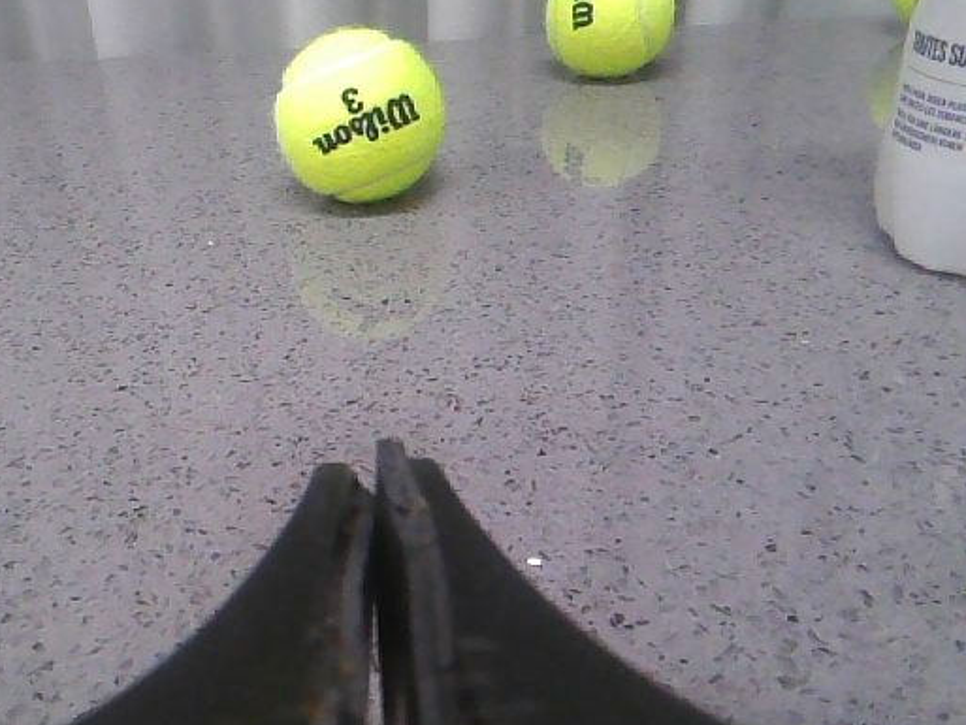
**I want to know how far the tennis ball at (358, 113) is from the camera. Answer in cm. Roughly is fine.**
34 centimeters.

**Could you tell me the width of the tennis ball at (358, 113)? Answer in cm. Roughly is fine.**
7 centimeters.

